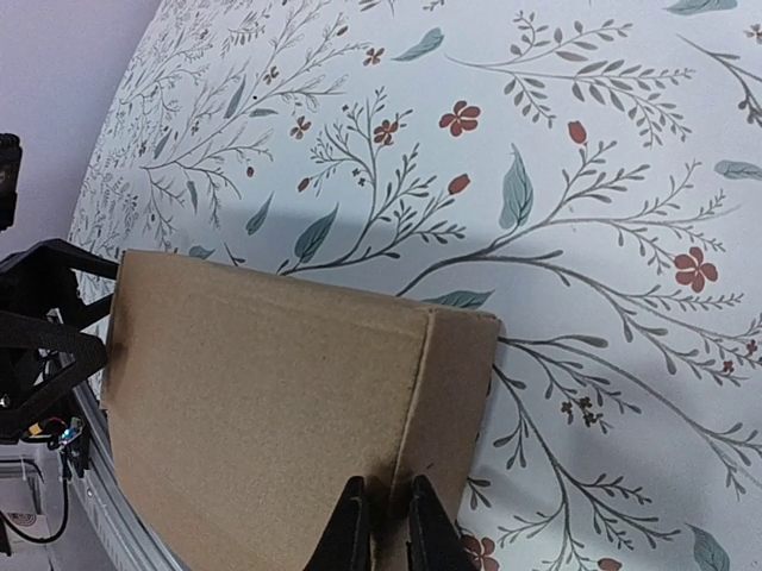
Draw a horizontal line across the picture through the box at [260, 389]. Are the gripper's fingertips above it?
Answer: No.
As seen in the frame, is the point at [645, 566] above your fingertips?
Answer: No.
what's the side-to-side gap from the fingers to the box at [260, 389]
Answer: Roughly 3.8 cm to the left for the box at [260, 389].
